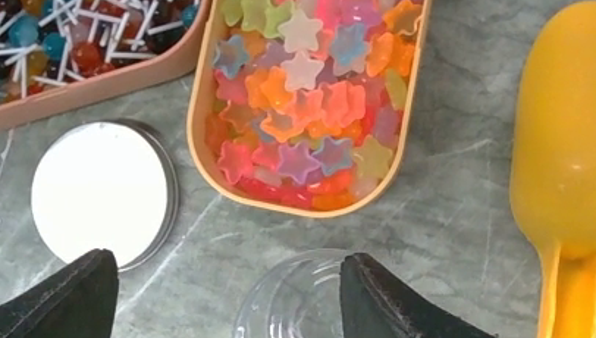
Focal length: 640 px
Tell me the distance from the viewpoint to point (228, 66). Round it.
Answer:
Roughly 0.31 m.
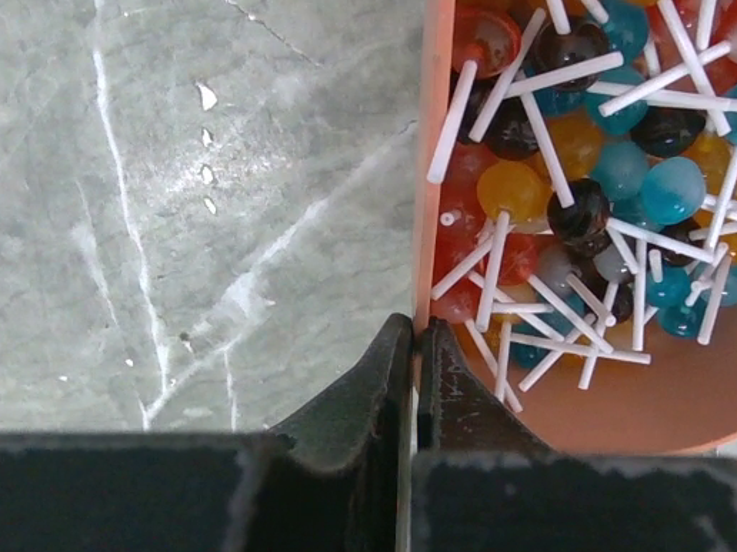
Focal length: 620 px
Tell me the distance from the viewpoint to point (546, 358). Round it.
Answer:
Roughly 0.16 m.
